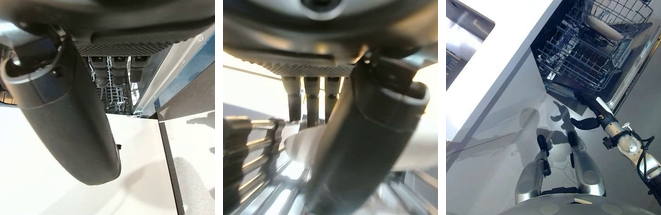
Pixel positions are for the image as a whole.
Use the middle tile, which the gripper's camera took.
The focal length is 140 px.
Q1. Ranking the surface at (236,190) and the surface at (351,114) by distance from the camera, which comes out farther?
[A] the surface at (351,114)
[B] the surface at (236,190)
A1. [B]

Q2. need distance the surface at (379,158) to the surface at (236,190)
[A] 9.1 centimetres
[B] 4.8 centimetres
A2. [A]

Q3. is the surface at (284,79) nearer to camera compared to the surface at (348,141)
[A] No
[B] Yes
A3. [A]

Q4. Camera distance of the surface at (328,171)?
[A] 1.6 centimetres
[B] 7.3 centimetres
[C] 15.5 centimetres
[D] 3.4 centimetres
A4. [B]

Q5. Between the surface at (284,79) and the surface at (328,171), how far is it?
[A] 7.9 centimetres
[B] 14.3 centimetres
A5. [A]

Q6. How much distance separates the camera from the surface at (410,124)?
[A] 6.2 centimetres
[B] 9.6 centimetres
A6. [A]

Q7. How far are the surface at (351,114) and the surface at (410,124) from each other?
[A] 0.6 centimetres
[B] 1.3 centimetres
[C] 2.7 centimetres
[D] 0.3 centimetres
A7. [C]

